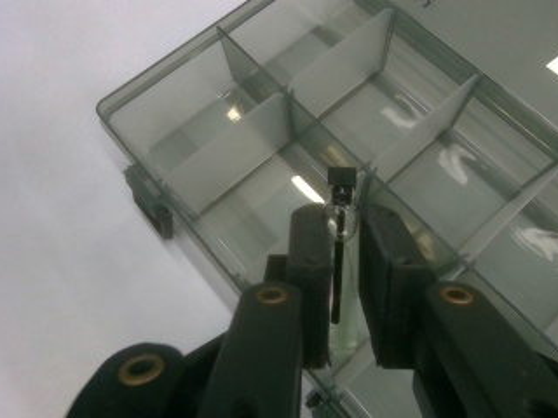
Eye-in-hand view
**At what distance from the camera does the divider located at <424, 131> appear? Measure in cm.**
15.8

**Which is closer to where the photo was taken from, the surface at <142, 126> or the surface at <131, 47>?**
surface at <142, 126>

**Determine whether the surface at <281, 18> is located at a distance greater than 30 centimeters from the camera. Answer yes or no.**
no

